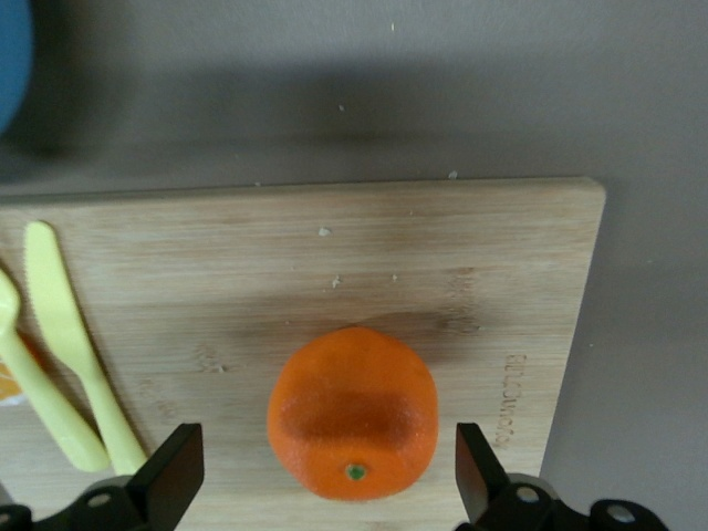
find the forward offset of the cutting board at x=202, y=287 from the fingertips along the gripper's pointing direction
Roughly is fine.

~3 cm

Depth estimate for the orange at x=352, y=408, please. Roughly is fine.

~16 cm

If I want the fingers aimed exactly at the orange at x=352, y=408, how do I shift them without going forward? Roughly is fine.

1 cm to the right / 1 cm up

left/right distance from the fingertips to the cutting board at x=202, y=287
Roughly is fine.

6 cm to the left

